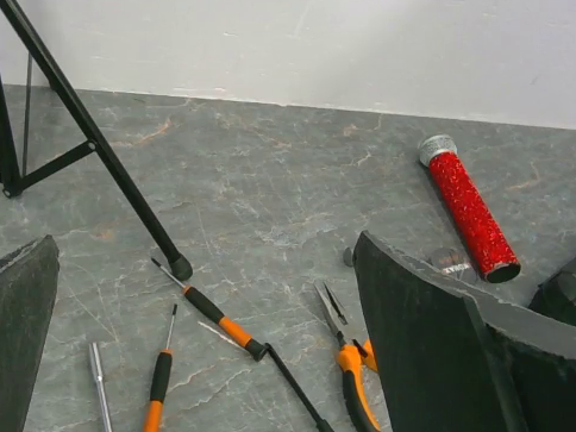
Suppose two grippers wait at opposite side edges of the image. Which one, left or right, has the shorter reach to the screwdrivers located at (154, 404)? left
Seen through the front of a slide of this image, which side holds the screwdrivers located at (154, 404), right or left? left
